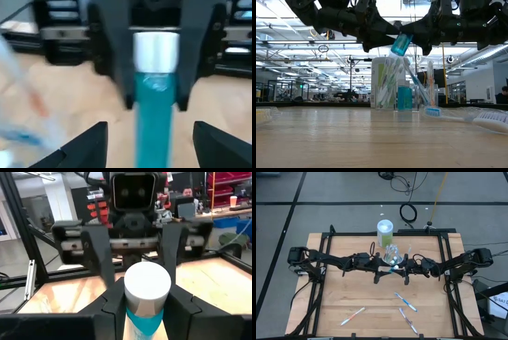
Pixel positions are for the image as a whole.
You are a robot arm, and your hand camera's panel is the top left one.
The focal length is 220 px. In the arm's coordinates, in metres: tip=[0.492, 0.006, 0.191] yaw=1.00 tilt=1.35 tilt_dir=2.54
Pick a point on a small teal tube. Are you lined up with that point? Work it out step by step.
Small teal tube: pixel (153, 135)
Where the gripper would land if it went straight down: (149, 128)
Error right in the image ≈ 0.003 m
Error up in the image ≈ -0.001 m
Image right, in the arm's axes = (cos(yaw), sin(yaw)) = (cos(1.00), sin(1.00)) = (0.540, 0.841)
Image up, in the arm's axes = (-sin(yaw), cos(yaw)) = (-0.841, 0.540)
Move = error right × image right + error up × image up = 0.003 × (0.540, 0.841) + (-0.001) × (-0.841, 0.540) = (0.002, 0.002) m
New position = tip + move = (0.492, 0.006) + (0.002, 0.002) = (0.494, 0.008) m
Length of the move = √(0.002² + 0.002²) = 0.003 m
Lined up (within 0.02 m)? 0.003 < 0.02, so yes
